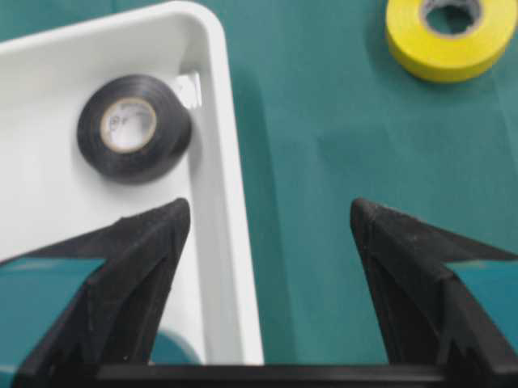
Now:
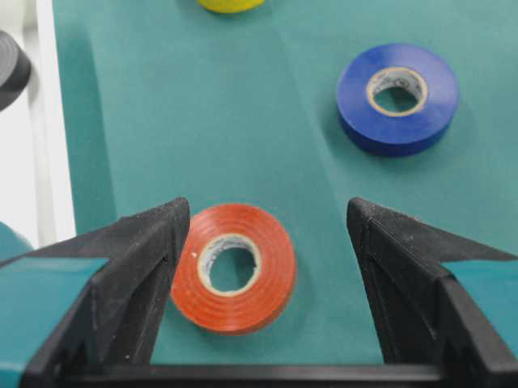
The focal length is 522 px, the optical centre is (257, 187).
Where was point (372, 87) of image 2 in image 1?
out of view
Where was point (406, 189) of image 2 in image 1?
out of view
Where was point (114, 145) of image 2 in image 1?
[291, 244]
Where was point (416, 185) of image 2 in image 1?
out of view
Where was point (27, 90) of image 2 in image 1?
[187, 156]
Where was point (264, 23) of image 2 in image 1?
[484, 102]
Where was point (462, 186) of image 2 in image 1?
out of view
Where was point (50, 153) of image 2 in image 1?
[235, 280]
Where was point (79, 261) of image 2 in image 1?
on the gripper
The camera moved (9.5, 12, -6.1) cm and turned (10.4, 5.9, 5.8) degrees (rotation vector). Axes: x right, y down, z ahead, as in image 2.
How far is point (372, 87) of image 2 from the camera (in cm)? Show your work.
Match in image 1: out of view, so can't triangulate
Depth ≈ 33.7 cm
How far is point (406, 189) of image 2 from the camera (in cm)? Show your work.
Match in image 1: out of view, so can't triangulate
Depth ≈ 32.2 cm
